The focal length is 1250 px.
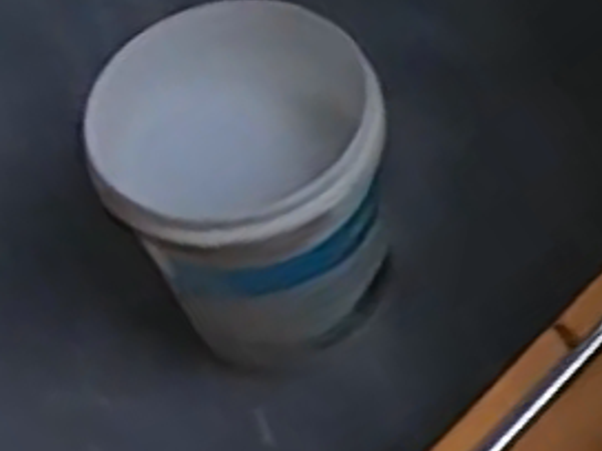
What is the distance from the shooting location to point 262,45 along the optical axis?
54.39 inches

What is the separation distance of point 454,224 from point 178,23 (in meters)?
0.473

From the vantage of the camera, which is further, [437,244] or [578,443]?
[437,244]

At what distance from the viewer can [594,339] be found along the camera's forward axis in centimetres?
104.9

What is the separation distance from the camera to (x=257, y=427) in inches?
61.61

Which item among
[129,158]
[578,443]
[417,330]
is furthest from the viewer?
[417,330]

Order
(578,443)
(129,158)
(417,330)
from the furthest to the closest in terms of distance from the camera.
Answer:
1. (417,330)
2. (129,158)
3. (578,443)

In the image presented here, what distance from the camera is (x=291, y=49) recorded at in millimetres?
1376

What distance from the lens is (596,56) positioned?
1715 millimetres

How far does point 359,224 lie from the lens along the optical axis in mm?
1410

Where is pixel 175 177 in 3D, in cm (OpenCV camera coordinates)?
(-12.0, -4.8, 127.8)

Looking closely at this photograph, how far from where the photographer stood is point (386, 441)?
1582mm

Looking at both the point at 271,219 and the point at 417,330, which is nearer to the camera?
the point at 271,219

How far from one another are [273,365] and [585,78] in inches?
23.20

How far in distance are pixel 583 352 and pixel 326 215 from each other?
35.6cm

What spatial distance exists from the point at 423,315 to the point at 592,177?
299mm

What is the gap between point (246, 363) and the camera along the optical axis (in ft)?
5.202

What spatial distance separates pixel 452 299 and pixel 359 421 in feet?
0.636

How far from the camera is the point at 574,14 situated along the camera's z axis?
1.748 m

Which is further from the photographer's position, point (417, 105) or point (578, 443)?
point (417, 105)

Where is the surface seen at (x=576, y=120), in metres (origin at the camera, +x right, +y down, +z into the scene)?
(0.379, -0.145, 1.699)

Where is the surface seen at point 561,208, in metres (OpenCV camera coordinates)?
(0.345, -0.021, 1.648)
